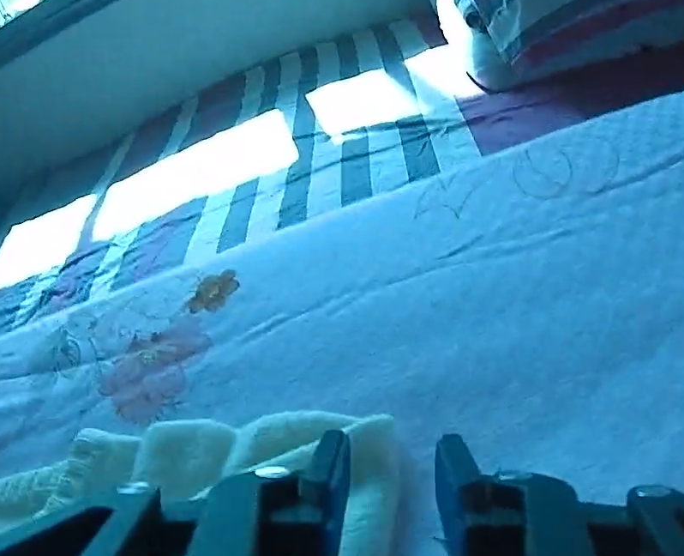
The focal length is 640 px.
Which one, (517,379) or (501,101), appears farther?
(501,101)

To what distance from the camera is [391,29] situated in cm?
157.5

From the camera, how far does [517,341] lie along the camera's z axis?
0.688ft

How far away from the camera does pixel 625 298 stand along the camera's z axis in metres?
0.203

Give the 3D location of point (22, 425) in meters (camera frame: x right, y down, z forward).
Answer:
(-0.160, 0.071, 0.286)

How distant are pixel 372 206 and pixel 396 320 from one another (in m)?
0.090

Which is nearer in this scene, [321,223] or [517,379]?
[517,379]

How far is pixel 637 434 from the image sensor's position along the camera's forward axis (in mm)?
163

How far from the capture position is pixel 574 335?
20.0 centimetres

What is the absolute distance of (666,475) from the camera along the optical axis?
5.88 inches

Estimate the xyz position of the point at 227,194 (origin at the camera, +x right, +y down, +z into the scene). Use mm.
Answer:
(-202, -147, 1117)

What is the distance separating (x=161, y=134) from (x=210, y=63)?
261 millimetres

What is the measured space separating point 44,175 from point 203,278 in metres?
1.717

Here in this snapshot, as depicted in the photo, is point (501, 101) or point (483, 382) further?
point (501, 101)

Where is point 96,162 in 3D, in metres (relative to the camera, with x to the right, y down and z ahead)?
(-0.679, -0.319, 1.666)

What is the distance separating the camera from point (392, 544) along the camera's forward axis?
169 mm

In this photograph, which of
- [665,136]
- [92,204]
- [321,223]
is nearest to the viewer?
[665,136]

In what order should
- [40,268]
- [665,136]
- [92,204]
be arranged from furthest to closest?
[92,204], [40,268], [665,136]

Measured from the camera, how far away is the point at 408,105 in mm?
1134

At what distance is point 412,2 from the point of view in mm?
1615

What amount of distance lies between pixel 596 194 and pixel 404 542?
6.46 inches

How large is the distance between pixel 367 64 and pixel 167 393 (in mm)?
1273

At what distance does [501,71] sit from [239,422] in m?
0.943
